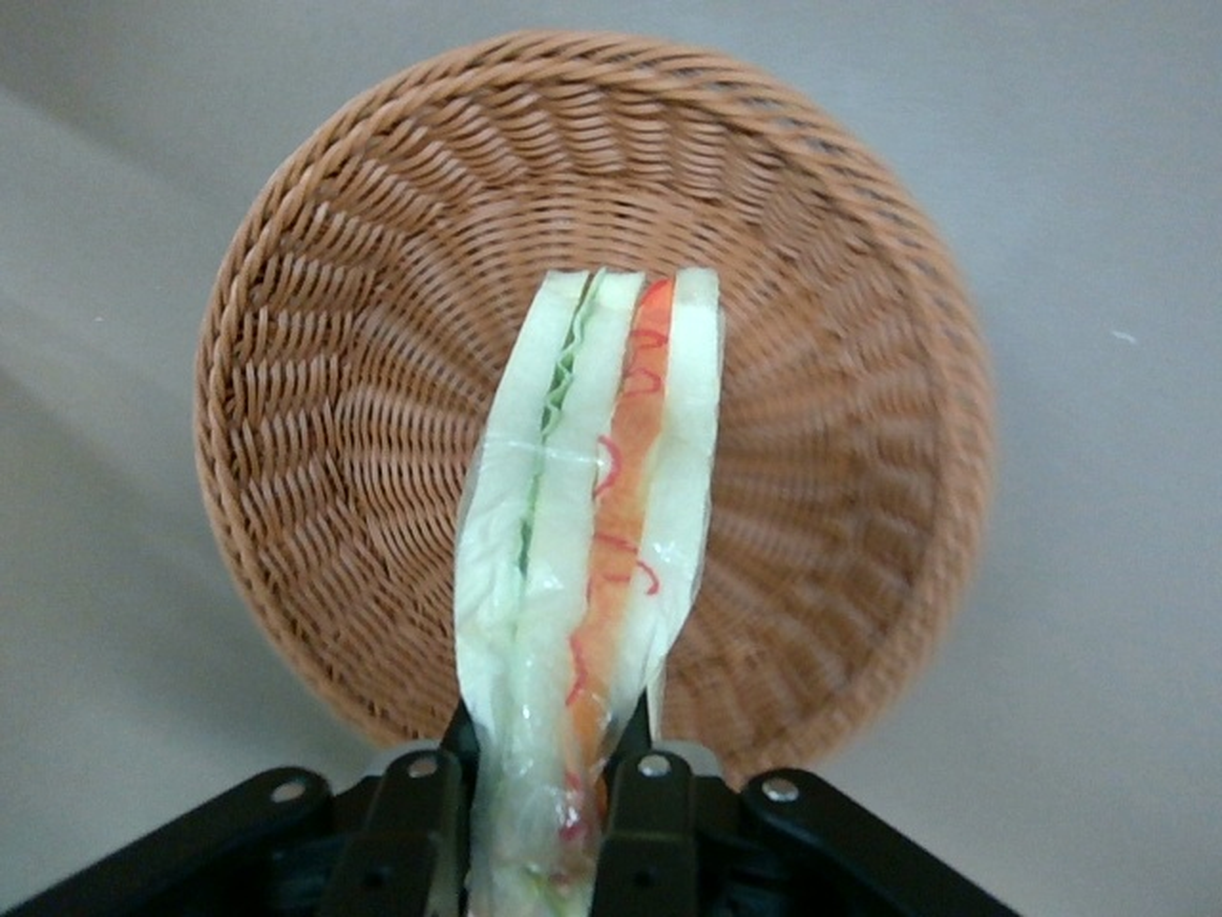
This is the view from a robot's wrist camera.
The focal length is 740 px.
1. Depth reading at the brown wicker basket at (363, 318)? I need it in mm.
306 millimeters
